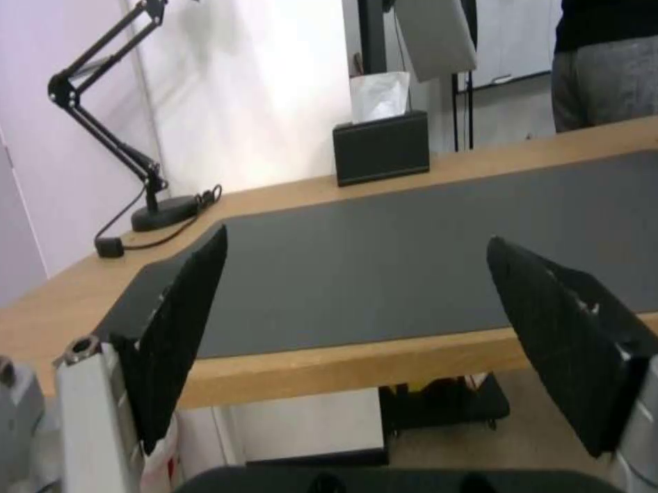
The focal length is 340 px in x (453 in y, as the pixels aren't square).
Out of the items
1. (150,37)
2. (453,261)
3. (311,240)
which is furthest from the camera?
(150,37)

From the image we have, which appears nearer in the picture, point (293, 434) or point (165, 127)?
point (165, 127)

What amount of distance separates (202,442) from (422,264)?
1055mm

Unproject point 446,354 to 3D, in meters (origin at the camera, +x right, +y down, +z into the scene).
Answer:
(0.089, 0.061, 0.252)

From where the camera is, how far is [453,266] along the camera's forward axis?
344mm

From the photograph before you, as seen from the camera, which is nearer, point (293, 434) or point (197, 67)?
point (197, 67)

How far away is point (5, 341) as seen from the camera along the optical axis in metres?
0.387

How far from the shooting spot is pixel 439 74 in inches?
77.21

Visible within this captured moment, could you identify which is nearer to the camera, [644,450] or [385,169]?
[644,450]

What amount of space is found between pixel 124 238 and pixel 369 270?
0.570m

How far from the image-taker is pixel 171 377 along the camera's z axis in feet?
0.303

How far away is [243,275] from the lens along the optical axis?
422 mm

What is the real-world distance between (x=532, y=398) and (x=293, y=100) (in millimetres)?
1190

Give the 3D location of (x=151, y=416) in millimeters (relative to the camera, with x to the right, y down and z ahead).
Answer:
(-44, 32, 83)

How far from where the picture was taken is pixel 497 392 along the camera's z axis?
123.5 cm

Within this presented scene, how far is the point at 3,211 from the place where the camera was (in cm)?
87.3

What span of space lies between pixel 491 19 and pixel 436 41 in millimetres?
1077

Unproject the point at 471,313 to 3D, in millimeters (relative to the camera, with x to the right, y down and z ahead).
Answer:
(118, 42, 276)

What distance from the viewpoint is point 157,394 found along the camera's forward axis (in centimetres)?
8.5

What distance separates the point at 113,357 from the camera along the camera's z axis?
0.076 meters

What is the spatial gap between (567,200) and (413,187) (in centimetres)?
24.0

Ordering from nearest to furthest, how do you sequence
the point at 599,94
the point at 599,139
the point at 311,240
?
the point at 311,240 < the point at 599,139 < the point at 599,94

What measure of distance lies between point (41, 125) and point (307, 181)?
722mm
